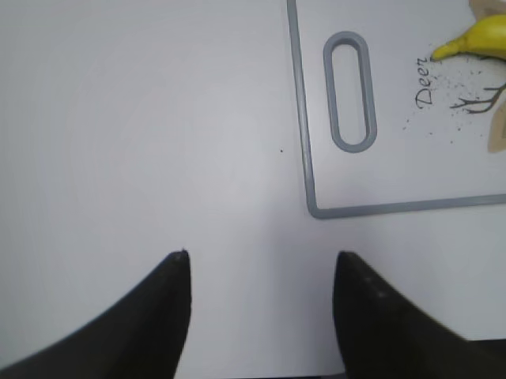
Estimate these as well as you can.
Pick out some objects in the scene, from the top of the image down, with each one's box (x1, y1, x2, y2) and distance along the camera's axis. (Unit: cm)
- white cutting board: [297, 0, 506, 208], 34.6 cm
- yellow banana: [432, 14, 506, 60], 31.9 cm

